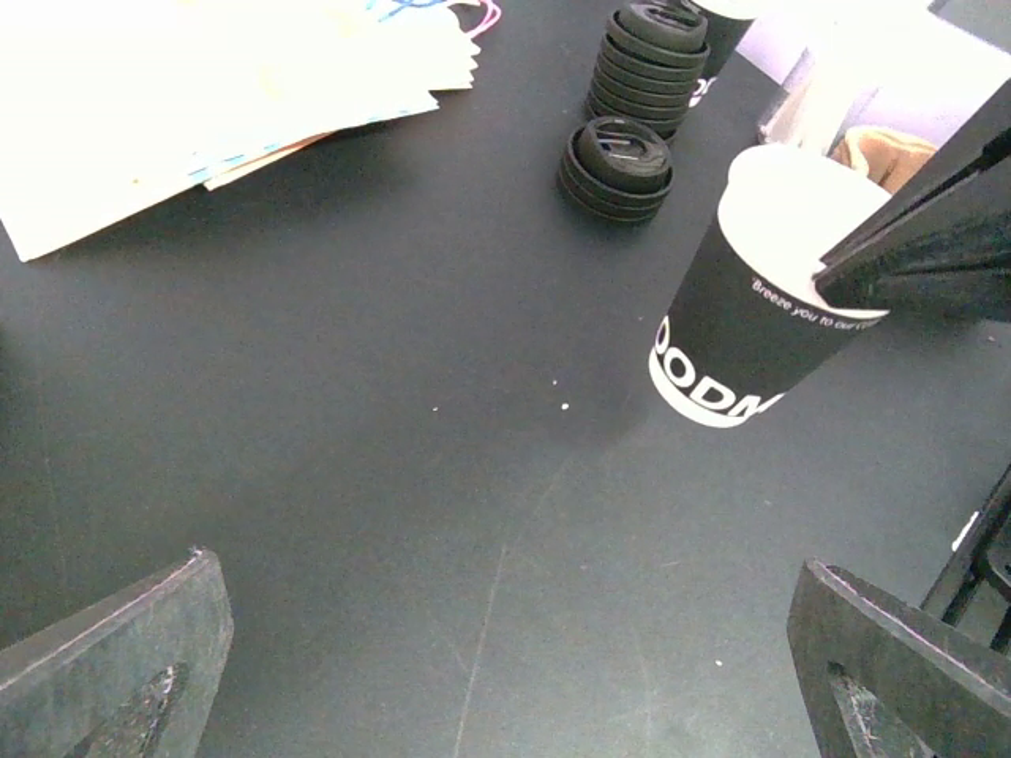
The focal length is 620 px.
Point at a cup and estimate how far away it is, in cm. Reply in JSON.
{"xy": [749, 327], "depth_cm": 24.7}
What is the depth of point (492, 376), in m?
0.38
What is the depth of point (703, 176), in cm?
54.9
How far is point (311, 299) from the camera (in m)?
0.38
